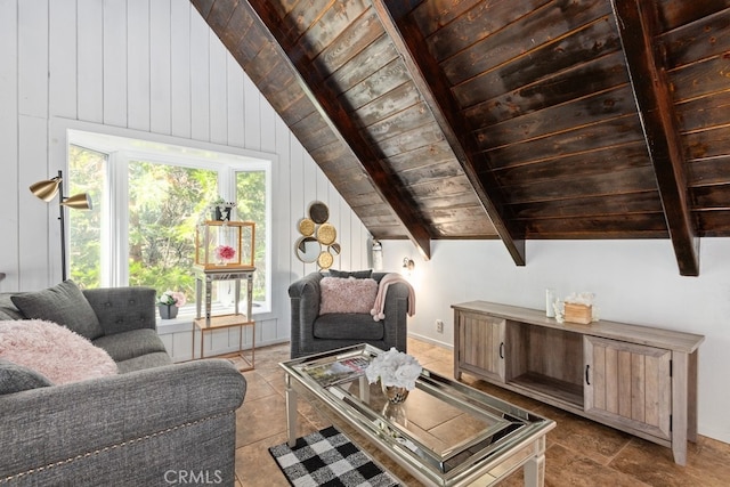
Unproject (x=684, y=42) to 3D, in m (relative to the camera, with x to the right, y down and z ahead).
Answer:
(1.34, -0.84, 1.47)

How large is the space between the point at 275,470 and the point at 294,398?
0.33 meters

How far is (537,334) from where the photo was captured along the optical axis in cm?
278

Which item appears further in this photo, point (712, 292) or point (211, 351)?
point (211, 351)

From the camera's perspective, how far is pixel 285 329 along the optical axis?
12.5 ft

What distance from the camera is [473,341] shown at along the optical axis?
2.77 meters

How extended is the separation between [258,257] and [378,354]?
210 cm

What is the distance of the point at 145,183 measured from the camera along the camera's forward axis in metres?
3.25

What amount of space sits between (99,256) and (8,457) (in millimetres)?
2798

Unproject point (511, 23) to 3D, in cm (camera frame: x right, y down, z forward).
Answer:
(73, -110, 176)

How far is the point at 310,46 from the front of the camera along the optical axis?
2562mm

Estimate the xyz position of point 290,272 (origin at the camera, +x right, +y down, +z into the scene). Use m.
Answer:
(-0.80, 0.31, 3.78)

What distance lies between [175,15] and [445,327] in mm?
3836

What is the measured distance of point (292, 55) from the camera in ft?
8.52

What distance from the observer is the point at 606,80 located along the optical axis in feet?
5.67

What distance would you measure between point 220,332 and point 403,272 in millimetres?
2027

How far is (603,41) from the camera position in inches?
63.7

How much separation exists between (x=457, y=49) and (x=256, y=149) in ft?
7.31

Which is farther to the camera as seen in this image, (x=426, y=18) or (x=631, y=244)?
(x=631, y=244)

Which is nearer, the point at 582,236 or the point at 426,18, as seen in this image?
the point at 426,18

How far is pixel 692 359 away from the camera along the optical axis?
6.51 ft

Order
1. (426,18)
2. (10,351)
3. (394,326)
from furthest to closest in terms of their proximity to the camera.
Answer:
1. (394,326)
2. (426,18)
3. (10,351)

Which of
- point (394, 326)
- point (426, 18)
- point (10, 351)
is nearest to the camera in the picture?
point (10, 351)
